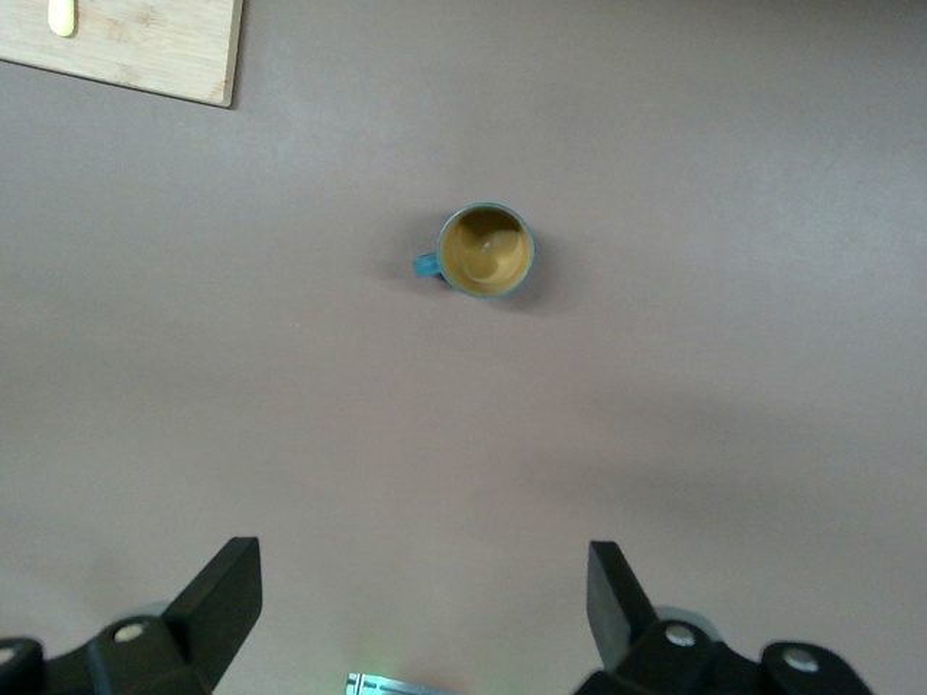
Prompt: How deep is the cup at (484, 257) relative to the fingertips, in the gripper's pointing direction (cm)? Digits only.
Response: 42.4

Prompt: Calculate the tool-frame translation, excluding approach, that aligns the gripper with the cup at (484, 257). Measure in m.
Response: right: 0.032 / up: 0.106

